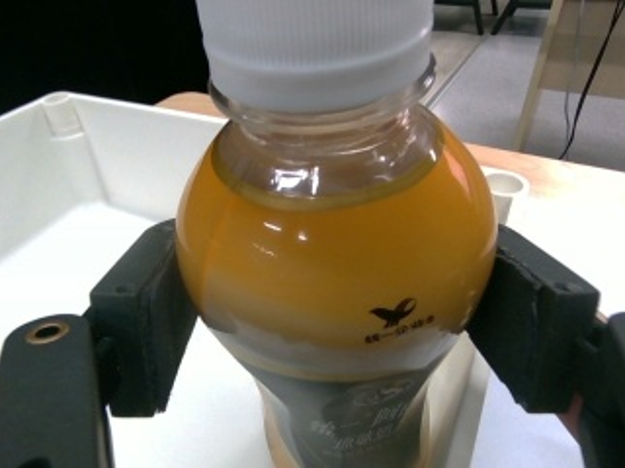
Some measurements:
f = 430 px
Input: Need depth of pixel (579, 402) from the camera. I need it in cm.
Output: 7.6
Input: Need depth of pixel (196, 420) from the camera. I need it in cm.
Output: 18.3
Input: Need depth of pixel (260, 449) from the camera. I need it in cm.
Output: 17.2
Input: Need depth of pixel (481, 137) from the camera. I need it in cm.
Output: 173.6
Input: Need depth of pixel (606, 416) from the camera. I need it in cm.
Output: 6.6
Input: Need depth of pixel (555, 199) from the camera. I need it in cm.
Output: 32.2
